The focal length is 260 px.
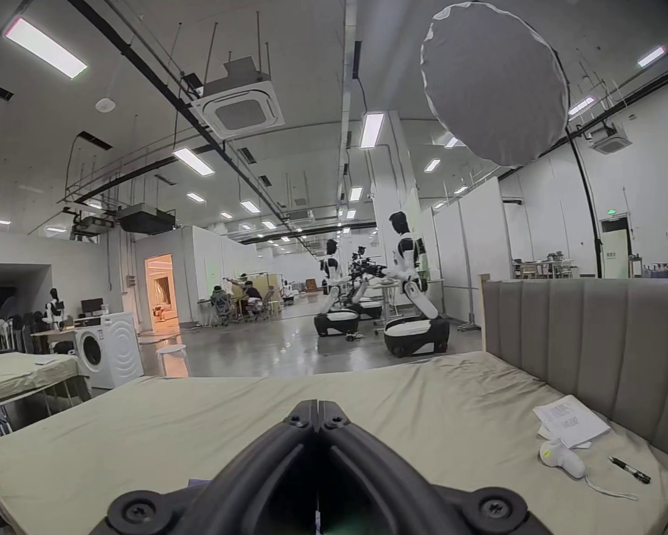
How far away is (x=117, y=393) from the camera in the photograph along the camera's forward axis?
0.896m

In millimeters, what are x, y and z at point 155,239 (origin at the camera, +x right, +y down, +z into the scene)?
(-5712, -1043, 7019)

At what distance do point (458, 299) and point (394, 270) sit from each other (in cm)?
179.2

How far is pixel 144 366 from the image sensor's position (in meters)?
2.965

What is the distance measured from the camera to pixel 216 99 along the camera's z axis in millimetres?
2603

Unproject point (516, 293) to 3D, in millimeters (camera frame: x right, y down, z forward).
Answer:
(707, 82, 844)

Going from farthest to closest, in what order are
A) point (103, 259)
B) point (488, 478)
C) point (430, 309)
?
point (103, 259) → point (430, 309) → point (488, 478)

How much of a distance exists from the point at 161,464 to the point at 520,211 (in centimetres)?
1156.0

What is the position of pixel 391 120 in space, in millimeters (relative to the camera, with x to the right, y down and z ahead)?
(1653, -4162, 6520)

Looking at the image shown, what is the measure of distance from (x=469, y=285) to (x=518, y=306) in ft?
9.115

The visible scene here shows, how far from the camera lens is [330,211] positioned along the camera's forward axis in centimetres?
940.7

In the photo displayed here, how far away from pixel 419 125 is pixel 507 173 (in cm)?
370.5

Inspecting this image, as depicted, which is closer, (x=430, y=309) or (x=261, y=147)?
(x=430, y=309)

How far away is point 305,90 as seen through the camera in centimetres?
525.3

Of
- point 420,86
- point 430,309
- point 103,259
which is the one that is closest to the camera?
point 430,309

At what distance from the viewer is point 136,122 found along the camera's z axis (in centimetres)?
445.0

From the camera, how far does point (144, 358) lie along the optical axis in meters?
3.442

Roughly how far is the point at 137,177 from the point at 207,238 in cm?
341.4

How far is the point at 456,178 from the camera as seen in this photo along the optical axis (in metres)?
9.670

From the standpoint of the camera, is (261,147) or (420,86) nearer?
(420,86)

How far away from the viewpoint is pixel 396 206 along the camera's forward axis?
21.263 feet

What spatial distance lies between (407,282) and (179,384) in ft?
7.673

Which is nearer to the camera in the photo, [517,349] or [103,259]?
[517,349]
